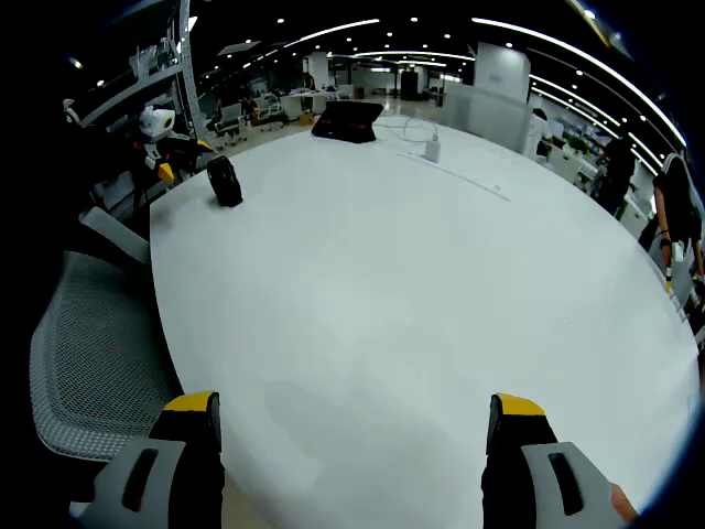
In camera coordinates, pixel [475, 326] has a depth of 0.203m.
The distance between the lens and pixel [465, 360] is 0.182m.
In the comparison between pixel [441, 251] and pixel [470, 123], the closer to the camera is pixel [441, 251].
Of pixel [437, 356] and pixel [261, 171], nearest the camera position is pixel [437, 356].
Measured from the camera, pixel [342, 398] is 0.166m away.
